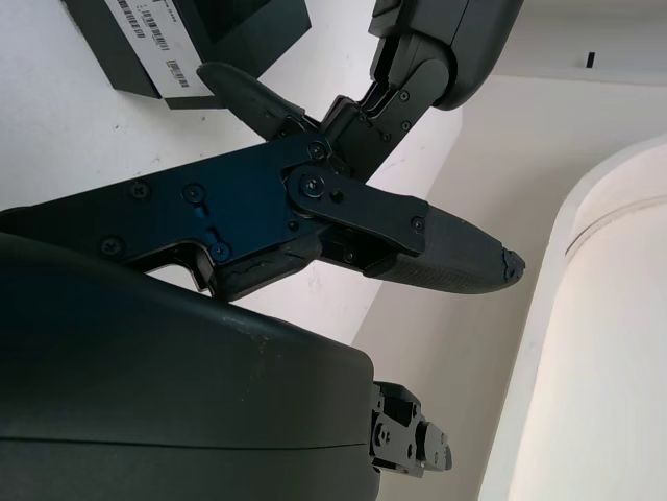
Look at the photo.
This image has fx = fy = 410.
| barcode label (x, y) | (154,47) |
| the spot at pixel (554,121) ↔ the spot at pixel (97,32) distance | 1.3 metres |
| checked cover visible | No |
